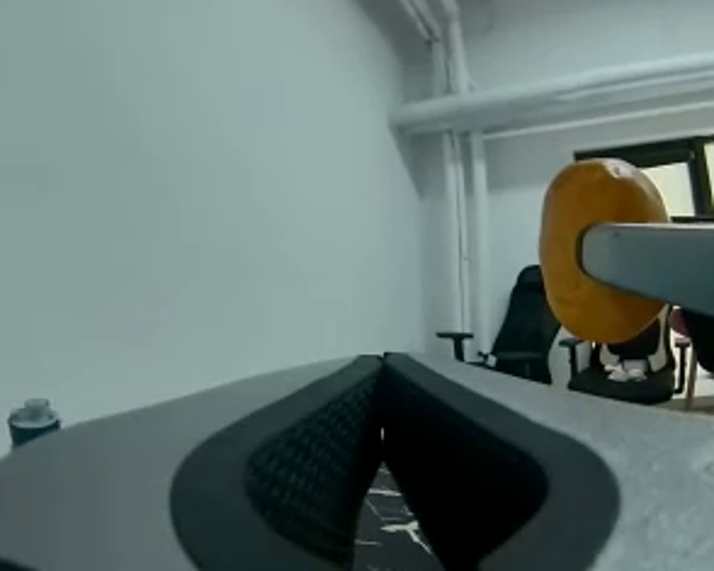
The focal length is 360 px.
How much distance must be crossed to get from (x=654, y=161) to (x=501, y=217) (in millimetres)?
1177

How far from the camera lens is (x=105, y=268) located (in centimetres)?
84.4

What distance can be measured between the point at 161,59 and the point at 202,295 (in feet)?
2.379

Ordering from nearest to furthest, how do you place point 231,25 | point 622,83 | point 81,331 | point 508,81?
point 81,331 → point 231,25 → point 622,83 → point 508,81

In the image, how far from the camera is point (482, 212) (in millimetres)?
2240

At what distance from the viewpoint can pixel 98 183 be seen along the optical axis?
31.28 inches

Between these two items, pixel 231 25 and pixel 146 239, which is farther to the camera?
pixel 231 25

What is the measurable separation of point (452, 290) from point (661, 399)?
4.413ft

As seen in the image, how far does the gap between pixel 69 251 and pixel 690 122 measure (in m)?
3.195

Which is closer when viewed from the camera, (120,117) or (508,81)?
(120,117)

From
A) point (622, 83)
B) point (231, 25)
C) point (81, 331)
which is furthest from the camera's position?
point (622, 83)

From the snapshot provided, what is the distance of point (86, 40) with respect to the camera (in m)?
0.674

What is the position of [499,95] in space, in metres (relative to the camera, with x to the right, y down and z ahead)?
(0.833, -1.064, 1.818)

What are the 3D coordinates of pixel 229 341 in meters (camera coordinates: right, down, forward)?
(-0.414, 0.193, 1.221)

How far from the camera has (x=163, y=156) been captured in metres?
0.943

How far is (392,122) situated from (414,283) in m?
1.098

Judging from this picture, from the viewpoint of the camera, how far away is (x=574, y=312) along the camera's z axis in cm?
16.3

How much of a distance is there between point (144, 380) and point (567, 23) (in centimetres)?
298.7

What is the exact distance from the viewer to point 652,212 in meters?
0.134

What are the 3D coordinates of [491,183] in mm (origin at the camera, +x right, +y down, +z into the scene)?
(946, -680, 2381)

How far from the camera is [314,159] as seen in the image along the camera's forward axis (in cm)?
155.4

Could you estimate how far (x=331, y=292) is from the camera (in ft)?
5.595

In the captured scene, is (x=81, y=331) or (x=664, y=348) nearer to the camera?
(x=81, y=331)
